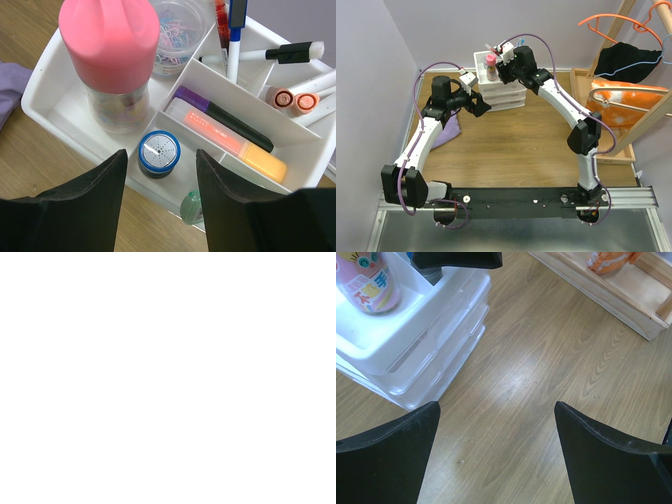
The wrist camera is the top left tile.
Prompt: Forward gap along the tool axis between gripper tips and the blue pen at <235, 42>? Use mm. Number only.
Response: 87

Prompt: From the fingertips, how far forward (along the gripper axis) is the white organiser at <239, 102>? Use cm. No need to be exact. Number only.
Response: 5

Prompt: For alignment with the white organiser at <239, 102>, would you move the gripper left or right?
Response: right

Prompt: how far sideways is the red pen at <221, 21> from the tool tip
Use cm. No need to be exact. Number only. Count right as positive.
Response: 5

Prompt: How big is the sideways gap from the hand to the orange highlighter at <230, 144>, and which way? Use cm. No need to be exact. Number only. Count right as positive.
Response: 6

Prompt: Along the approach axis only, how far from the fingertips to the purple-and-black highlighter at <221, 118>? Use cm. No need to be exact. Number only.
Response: 5

